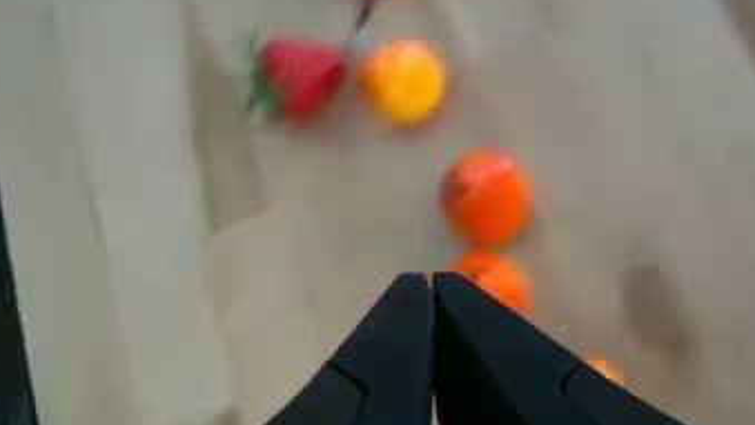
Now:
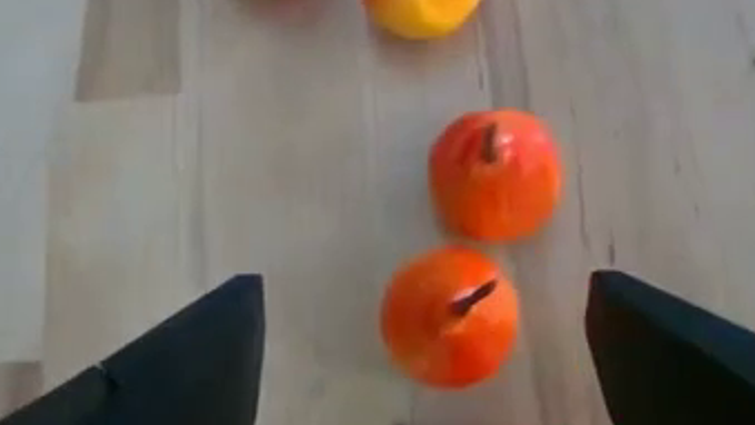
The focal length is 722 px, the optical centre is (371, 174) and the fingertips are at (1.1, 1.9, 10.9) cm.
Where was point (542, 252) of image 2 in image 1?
[534, 239]
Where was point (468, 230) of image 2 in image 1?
[478, 240]
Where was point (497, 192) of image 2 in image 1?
[484, 210]
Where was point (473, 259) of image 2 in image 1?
[487, 259]
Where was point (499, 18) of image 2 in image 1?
[462, 87]
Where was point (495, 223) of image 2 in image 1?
[491, 230]
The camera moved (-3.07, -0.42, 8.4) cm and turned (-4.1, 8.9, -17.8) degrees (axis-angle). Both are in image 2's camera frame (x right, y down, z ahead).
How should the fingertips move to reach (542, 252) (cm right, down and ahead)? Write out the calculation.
In image 1: (534, 239)
Lens distortion: small
Corrected for the turn = (534, 239) rotated by (4.1, -8.9, 17.8) degrees = (401, 215)
Disparity in x = 401 - 542 = -141 px
Pixels from centre = 401 - 371 = 30 px
Depth = (focal length * move right - pixels from centre * move ahead) / disparity = (722 * (-3.07) - 30 * 8.4) / (-141) = (-2216.54 - 252) / (-141) = -2468.54 / (-141) = 17.5 cm
Right of the camera = (x - centre x) * depth / focal length = (542 - 371) * 17.5 / 722 = 4.1 cm
Down from the camera = (y - centre y) * depth / focal length = (252 - 174) * 17.5 / 722 = 1.9 cm
Offset = (right, down, depth) - fingertips = (4.1, 1.9, 17.5) - (1.1, 1.9, 10.9) = (3.0, 0.0, 6.6) cm
Between the fingers? no
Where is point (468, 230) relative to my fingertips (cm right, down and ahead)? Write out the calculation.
In image 1: (478, 240)
Lens distortion: small
Corrected for the turn = (478, 240) rotated by (4.1, -8.9, 17.8) degrees = (350, 200)
Disparity in x = 350 - 468 = -118 px
Pixels from centre = 350 - 371 = -21 px
Depth = (focal length * move right - pixels from centre * move ahead) / disparity = (722 * (-3.07) - (-21) * 8.4) / (-118) = (-2216.54 - (-176.4)) / (-118) = -2040.14 / (-118) = 17.3 cm
Right of the camera = (x - centre x) * depth / focal length = (468 - 371) * 17.3 / 722 = 2.3 cm
Down from the camera = (y - centre y) * depth / focal length = (230 - 174) * 17.3 / 722 = 1.3 cm
Offset = (right, down, depth) - fingertips = (2.3, 1.3, 17.3) - (1.1, 1.9, 10.9) = (1.2, -0.6, 6.4) cm
Between the fingers? no
